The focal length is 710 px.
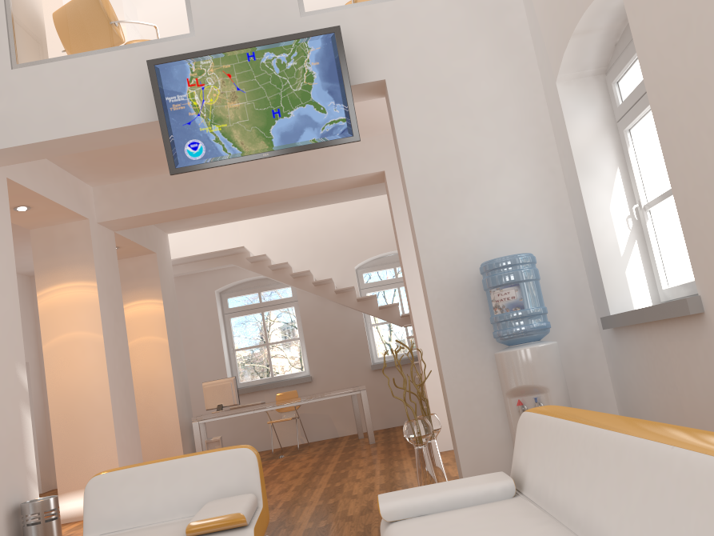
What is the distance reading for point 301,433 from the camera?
11.1m

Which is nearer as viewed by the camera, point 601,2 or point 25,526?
point 601,2

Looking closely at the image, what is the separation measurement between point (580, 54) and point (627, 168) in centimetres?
82

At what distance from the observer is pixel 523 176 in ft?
16.6

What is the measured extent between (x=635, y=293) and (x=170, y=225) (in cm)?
696

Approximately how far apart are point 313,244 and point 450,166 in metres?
6.63

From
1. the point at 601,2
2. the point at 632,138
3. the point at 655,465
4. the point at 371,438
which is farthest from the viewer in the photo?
the point at 371,438

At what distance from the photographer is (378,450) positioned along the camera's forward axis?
8.30 metres

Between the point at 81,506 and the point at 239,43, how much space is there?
4817 millimetres

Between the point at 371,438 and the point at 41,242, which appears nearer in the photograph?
the point at 41,242

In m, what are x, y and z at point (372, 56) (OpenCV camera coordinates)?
(0.12, -1.57, 5.23)

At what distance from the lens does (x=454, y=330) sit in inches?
194

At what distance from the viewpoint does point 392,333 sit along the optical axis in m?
13.4

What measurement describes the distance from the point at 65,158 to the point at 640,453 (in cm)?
627

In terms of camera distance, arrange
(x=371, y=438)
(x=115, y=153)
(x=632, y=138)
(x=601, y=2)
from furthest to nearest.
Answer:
(x=371, y=438) > (x=115, y=153) > (x=632, y=138) > (x=601, y=2)

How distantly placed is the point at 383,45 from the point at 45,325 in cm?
457

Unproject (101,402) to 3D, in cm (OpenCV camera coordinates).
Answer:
(-257, 135, 719)

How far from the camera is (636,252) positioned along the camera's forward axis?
465cm

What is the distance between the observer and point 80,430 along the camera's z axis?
23.5 feet

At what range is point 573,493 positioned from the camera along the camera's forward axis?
7.00 ft

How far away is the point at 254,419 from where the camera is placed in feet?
36.7

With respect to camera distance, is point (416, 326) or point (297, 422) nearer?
point (416, 326)

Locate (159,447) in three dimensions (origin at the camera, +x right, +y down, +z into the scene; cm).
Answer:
(-257, 234, 930)
